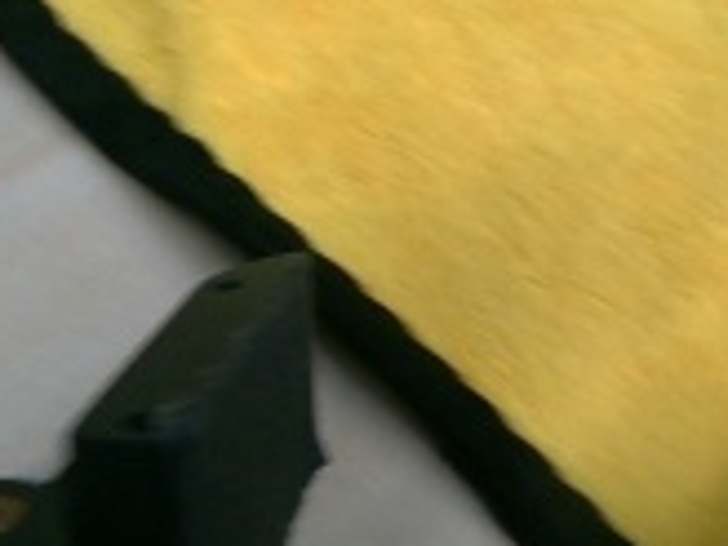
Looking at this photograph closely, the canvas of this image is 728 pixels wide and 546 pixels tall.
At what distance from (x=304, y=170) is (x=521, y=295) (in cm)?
3.9

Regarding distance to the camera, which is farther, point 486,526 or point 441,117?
point 441,117

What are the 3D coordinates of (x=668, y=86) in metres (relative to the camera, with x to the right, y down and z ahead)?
(0.055, -0.034, 0.167)

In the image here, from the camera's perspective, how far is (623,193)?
156 millimetres

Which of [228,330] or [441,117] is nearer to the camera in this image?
[228,330]

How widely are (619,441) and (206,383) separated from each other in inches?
3.19

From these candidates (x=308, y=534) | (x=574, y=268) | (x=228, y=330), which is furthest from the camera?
(x=574, y=268)

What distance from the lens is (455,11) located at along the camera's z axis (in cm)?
17.1

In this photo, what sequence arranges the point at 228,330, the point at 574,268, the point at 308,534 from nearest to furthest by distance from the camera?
1. the point at 228,330
2. the point at 308,534
3. the point at 574,268

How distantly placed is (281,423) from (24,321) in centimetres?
6.4

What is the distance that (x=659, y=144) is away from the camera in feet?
0.53

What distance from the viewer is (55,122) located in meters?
0.15

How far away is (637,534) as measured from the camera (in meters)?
0.13

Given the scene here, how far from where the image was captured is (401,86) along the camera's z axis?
0.532 ft

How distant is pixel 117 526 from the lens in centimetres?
6.9

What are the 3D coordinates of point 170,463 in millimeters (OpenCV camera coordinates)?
(-12, 13, 67)

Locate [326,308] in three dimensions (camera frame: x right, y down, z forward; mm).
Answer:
(-5, 5, 142)

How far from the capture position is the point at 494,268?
0.484 ft

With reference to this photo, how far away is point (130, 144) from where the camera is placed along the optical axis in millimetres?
152

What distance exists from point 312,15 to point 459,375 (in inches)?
2.71

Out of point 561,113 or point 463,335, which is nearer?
point 463,335

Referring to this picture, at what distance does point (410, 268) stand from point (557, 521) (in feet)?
0.14
